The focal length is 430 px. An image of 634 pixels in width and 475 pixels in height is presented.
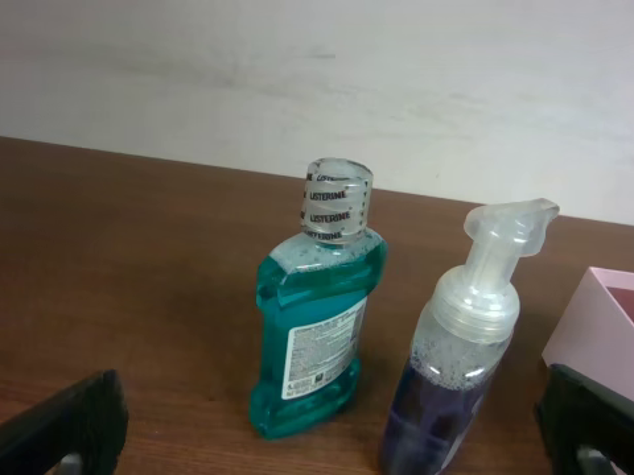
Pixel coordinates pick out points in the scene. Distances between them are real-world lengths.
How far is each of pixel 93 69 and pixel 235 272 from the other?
37.5 cm

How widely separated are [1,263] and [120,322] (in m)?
0.14

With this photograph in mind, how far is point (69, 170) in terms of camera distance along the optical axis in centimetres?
56.3

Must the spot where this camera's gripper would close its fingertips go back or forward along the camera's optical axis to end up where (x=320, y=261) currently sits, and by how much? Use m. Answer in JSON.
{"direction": "forward", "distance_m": 0.109}

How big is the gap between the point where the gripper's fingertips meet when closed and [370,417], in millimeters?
214

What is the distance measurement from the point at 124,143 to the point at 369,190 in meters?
0.53

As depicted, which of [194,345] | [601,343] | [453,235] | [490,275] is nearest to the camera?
[490,275]

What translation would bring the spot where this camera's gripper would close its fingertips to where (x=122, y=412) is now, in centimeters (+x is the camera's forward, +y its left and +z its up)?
(0.2, 4.7, -0.5)

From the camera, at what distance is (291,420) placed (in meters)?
0.26

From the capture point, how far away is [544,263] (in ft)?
1.61

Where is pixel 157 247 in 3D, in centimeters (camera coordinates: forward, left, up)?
(43.6, 15.9, -1.0)

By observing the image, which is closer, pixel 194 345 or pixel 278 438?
pixel 278 438

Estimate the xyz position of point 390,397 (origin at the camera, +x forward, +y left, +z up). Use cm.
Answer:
(30.3, -5.3, -11.4)

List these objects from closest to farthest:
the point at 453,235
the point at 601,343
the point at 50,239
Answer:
the point at 601,343
the point at 50,239
the point at 453,235

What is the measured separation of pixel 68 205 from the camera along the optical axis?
0.49 meters

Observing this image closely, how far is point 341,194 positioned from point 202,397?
0.18 meters

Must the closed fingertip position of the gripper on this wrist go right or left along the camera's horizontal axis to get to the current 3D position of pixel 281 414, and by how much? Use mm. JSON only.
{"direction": "left", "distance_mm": 24}

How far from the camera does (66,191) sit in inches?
20.22

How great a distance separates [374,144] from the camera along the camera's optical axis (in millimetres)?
592

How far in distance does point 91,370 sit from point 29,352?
0.05 metres

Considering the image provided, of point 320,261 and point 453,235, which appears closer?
point 320,261

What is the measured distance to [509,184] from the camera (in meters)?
0.60

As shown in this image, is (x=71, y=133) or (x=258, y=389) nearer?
(x=258, y=389)

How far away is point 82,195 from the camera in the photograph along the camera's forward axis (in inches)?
20.13

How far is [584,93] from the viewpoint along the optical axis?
532 millimetres

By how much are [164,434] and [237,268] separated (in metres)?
0.18

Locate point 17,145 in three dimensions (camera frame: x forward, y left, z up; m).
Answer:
(0.615, 0.418, 0.128)
